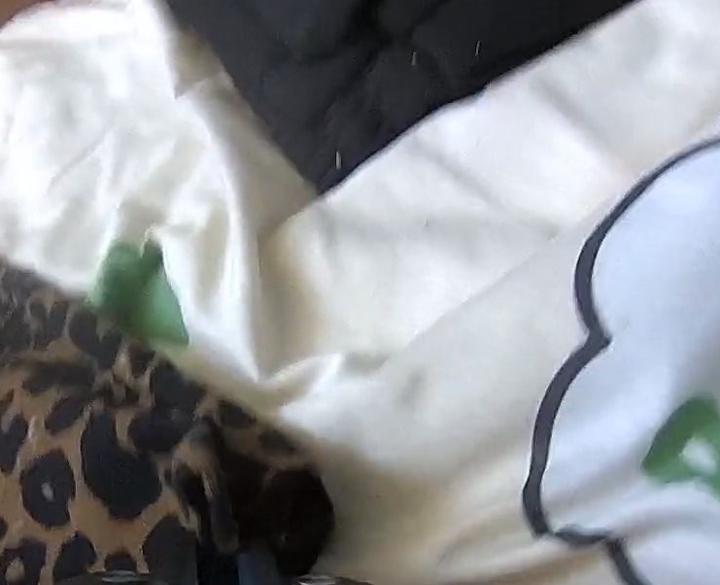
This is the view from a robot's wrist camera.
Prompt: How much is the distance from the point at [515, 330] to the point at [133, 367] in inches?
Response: 4 in

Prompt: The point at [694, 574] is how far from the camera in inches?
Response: 5 in

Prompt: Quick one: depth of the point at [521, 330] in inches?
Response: 7 in

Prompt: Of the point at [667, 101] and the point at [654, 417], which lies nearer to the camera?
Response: the point at [654, 417]

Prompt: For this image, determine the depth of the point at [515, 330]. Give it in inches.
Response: 7 in

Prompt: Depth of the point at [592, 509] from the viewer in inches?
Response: 6 in

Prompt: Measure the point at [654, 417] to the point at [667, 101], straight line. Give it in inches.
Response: 4 in

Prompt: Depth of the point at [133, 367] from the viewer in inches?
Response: 8 in

